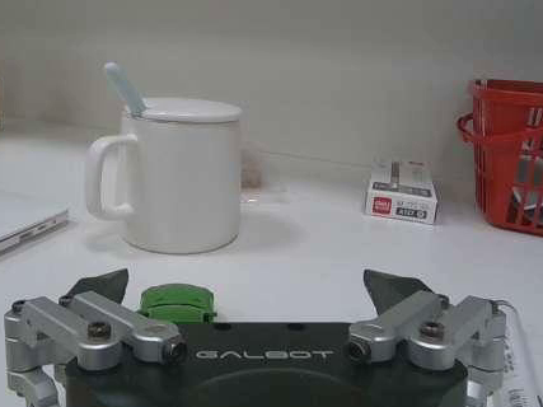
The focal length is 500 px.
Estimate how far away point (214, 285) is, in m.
0.30
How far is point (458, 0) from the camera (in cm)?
53.2
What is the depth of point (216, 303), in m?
0.28
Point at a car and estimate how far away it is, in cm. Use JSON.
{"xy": [177, 302], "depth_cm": 24.4}
